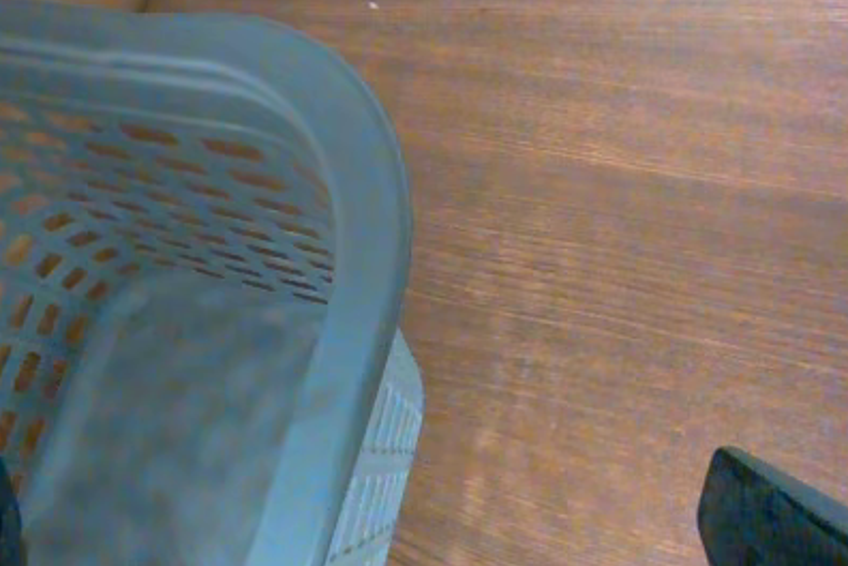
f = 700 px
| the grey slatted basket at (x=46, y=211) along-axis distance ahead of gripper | 29.3 centimetres |
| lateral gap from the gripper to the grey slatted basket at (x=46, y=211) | 18.3 centimetres to the left |
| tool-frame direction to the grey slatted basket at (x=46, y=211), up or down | down |
